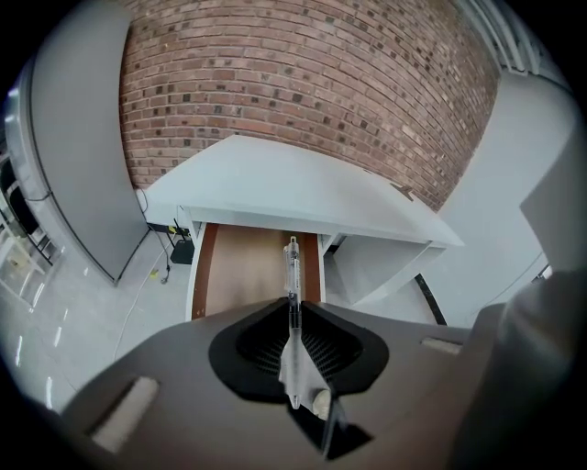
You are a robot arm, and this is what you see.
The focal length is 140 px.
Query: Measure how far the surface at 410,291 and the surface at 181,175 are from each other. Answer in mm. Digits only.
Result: 1833
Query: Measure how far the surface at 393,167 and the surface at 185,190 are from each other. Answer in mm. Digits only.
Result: 1117
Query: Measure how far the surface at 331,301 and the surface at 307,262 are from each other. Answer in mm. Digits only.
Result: 658
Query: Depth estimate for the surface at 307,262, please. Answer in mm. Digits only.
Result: 408
